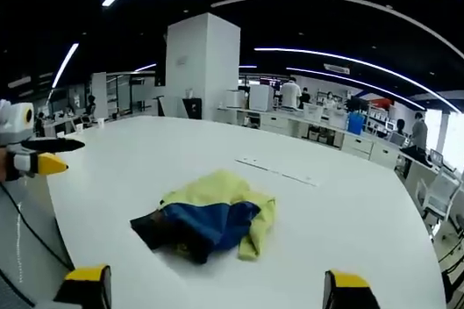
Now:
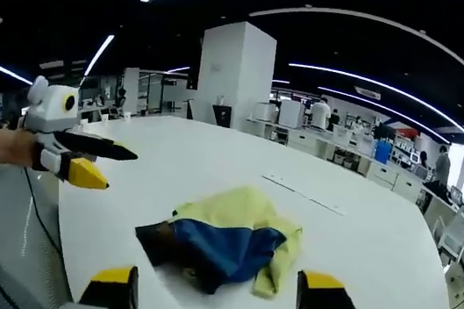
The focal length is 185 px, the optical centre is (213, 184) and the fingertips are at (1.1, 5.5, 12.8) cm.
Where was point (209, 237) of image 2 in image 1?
[195, 215]
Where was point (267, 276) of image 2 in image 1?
[249, 242]
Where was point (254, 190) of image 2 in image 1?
[228, 172]
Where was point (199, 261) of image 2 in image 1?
[189, 235]
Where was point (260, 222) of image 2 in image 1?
[236, 197]
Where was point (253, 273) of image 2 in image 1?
[236, 241]
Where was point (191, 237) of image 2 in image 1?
[180, 215]
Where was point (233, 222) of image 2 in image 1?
[213, 200]
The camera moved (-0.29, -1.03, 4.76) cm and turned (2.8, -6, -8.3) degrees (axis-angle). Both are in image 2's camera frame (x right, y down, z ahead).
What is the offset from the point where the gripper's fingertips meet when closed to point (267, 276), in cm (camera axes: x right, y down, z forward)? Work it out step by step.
Same point in image 1: (249, 242)
Lens distortion: too large to triangulate
Depth by eye: about 23.5 cm
Right of the camera: about 7.8 cm
Down from the camera: about 13.3 cm
Offset = (right, down, depth) - fingertips = (7.8, 13.3, 23.5) - (1.1, 5.5, 12.8) = (6.7, 7.8, 10.7) cm
Would closing now pinch that exact spot? no
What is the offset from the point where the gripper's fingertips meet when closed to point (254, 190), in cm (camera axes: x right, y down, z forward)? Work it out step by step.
Same point in image 1: (228, 172)
Lens distortion: small
Without the rotation = (228, 172) rotated by (-2.8, 6, 8.3) degrees = (249, 185)
Disparity in x = 249 - 254 = -5 px, too small to triangulate
Depth by eye: about 29.9 cm
Right of the camera = (x - centre x) * depth / focal length = (254 - 213) * 29.9 / 185 = 6.6 cm
Down from the camera = (y - centre y) * depth / focal length = (190 - 184) * 29.9 / 185 = 1.0 cm
Offset = (right, down, depth) - fingertips = (6.6, 1.0, 29.9) - (1.1, 5.5, 12.8) = (5.5, -4.5, 17.1) cm
Would closing now pinch that exact spot? no
